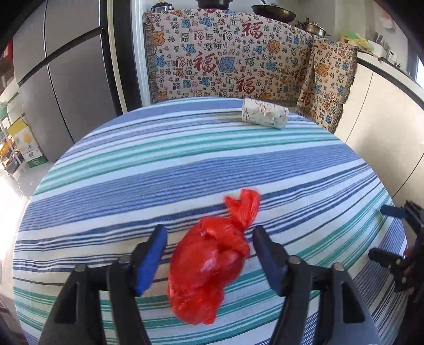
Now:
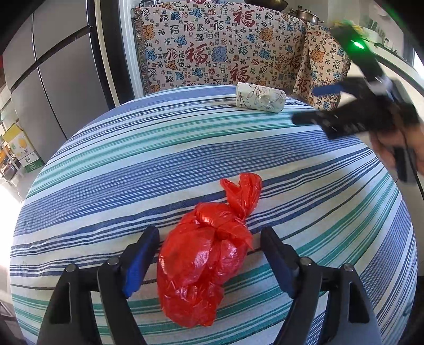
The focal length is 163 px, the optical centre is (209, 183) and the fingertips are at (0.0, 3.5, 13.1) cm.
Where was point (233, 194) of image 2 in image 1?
[235, 209]
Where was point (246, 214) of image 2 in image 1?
[245, 227]
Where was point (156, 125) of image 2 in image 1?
[165, 135]
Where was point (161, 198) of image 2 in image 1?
[171, 206]
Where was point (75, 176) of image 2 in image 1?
[86, 178]
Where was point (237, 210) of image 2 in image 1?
[238, 224]
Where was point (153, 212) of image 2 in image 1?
[163, 219]
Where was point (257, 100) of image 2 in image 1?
[261, 116]
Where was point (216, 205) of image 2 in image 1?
[219, 219]
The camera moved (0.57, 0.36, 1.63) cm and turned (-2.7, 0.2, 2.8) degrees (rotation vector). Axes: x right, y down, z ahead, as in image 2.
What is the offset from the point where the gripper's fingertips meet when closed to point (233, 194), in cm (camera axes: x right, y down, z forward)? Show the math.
Match in image 1: (235, 209)
Lens distortion: small
Without the rotation = (235, 209) rotated by (2.7, -0.2, -2.8) degrees = (235, 200)
Parallax in y = 200 − 194 = 6 px, too small to triangulate
Estimated depth ≈ 12.0 cm
Right of the camera = (x − centre x) × depth / focal length = (233 − 209) × 12.0 / 163 = 1.8 cm
Down from the camera = (y − centre y) × depth / focal length = (194 − 183) × 12.0 / 163 = 0.8 cm
From the fingertips = (right, down, depth) − fingertips = (1.8, 0.8, 12.0) − (0.0, 3.5, 13.1) = (1.8, -2.7, -1.1) cm
Would the fingertips close on that exact spot? no
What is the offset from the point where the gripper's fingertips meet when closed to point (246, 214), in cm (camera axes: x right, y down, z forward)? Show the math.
Match in image 1: (245, 227)
Lens distortion: small
Without the rotation = (245, 227) rotated by (2.7, -0.2, -2.8) degrees = (246, 217)
Parallax in y = 217 − 214 = 3 px, too small to triangulate
Estimated depth ≈ 11.5 cm
Right of the camera = (x − centre x) × depth / focal length = (246 − 209) × 11.5 / 163 = 2.6 cm
Down from the camera = (y − centre y) × depth / focal length = (214 − 183) × 11.5 / 163 = 2.2 cm
From the fingertips = (right, down, depth) − fingertips = (2.6, 2.2, 11.5) − (0.0, 3.5, 13.1) = (2.6, -1.3, -1.6) cm
Would the fingertips close on that exact spot? maybe
